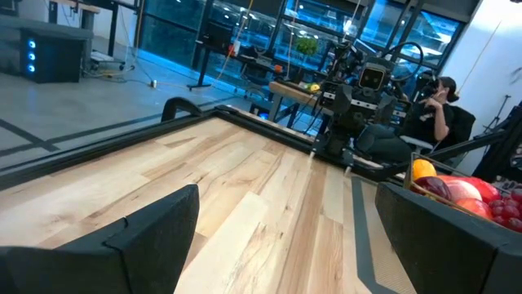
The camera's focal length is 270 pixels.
What's the along-axis gap between the gripper tips and the fruit at (470, 203)? -> ~26.7 centimeters
sideways move needed to align with the fruit at (470, 203)? -> right: 31.8 centimeters
in the cam frame, jaws up or down toward the fruit at (470, 203) -> down
